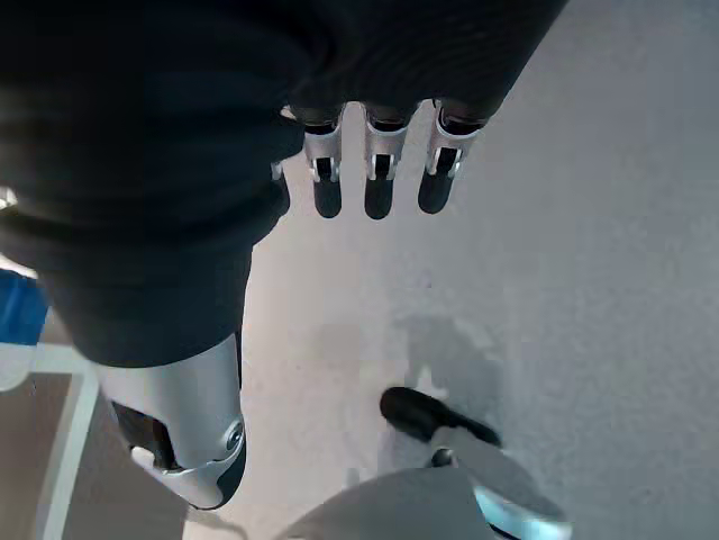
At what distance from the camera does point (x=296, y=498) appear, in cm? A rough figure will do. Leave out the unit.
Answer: 62
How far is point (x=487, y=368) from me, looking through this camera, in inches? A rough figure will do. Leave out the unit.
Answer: 23
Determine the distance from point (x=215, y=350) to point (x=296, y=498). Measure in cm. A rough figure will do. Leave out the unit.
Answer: 63
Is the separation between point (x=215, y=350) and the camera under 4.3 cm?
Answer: No
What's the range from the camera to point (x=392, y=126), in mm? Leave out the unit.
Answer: 175
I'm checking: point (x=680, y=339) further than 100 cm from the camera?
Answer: No
